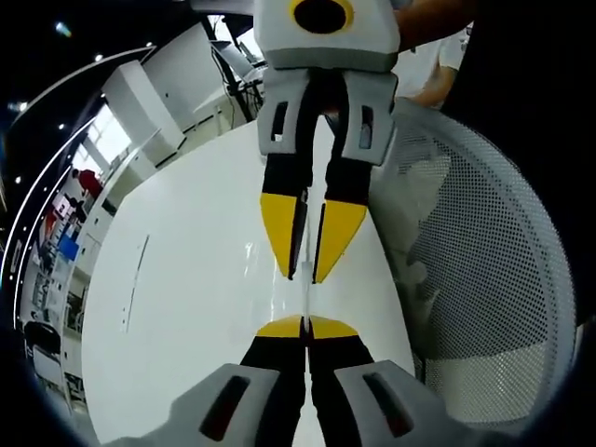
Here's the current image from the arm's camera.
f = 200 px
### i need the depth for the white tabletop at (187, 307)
28.0 cm

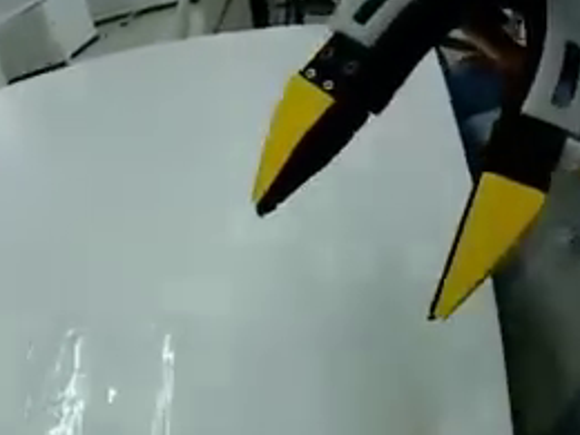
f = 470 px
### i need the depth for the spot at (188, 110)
52.5 cm

